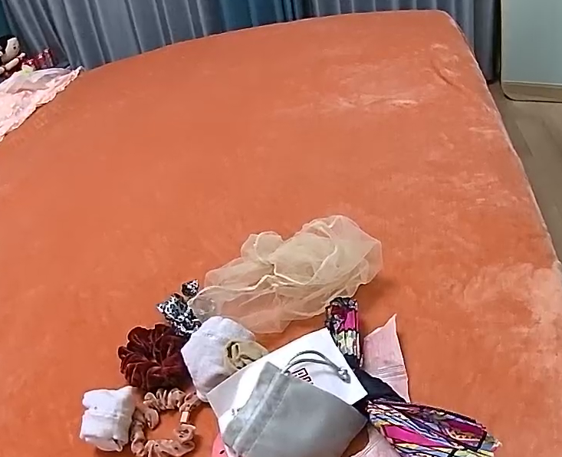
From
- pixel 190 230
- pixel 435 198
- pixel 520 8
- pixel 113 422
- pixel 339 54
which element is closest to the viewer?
pixel 113 422

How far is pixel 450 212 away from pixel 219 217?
0.297 meters

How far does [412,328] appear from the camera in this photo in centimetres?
41.0

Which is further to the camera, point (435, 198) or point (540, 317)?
point (435, 198)

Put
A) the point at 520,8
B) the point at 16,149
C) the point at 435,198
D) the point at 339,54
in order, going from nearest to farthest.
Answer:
the point at 435,198 → the point at 339,54 → the point at 16,149 → the point at 520,8

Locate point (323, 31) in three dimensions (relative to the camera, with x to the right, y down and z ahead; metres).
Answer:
(0.103, -0.600, 1.345)

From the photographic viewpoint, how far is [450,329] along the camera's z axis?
39.8 centimetres

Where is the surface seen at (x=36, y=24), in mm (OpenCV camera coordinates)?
(-1378, -1175, 2181)

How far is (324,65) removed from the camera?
3.465 feet

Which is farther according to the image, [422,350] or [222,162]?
[222,162]

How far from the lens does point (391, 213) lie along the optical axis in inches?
21.81

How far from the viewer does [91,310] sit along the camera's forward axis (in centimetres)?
54.9

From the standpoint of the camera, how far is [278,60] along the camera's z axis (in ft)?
3.829

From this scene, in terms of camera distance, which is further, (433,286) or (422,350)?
(433,286)

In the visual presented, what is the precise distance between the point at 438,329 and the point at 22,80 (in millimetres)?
1888

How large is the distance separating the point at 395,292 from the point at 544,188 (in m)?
1.158

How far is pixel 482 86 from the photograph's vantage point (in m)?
0.856

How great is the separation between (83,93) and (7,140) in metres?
0.296

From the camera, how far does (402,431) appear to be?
0.294 m

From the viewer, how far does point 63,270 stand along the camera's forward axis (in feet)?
2.106

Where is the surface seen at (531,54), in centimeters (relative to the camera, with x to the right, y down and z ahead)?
(106.5, -85.0, 182.9)

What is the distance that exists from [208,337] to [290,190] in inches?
11.46

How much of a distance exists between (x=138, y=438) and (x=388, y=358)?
0.231m
